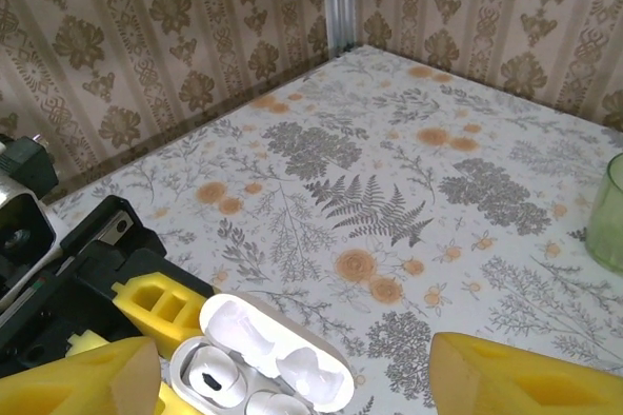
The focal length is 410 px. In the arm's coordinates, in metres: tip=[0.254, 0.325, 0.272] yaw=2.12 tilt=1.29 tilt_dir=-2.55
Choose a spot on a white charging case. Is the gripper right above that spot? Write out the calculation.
White charging case: at (249, 394)
Where the gripper would land: below the picture
Error right in the picture ~ -0.022 m
Error up in the picture ~ 0.016 m
Picture right, in the arm's axes = (cos(yaw), sin(yaw)) = (cos(2.12), sin(2.12)) = (-0.522, 0.853)
Picture up, in the arm's axes = (-sin(yaw), cos(yaw)) = (-0.853, -0.522)
Move = error right * picture right + error up * picture up = -0.022 * (-0.522, 0.853) + 0.016 * (-0.853, -0.522) = (-0.002, -0.027) m
Goal = tip + move = (0.254, 0.325) + (-0.002, -0.027) = (0.252, 0.298) m
Length of the move = sqrt((-0.002)**2 + (-0.027)**2) = 0.027 m
Lined up (within 0.02 m)? 0.027 >= 0.02, so no
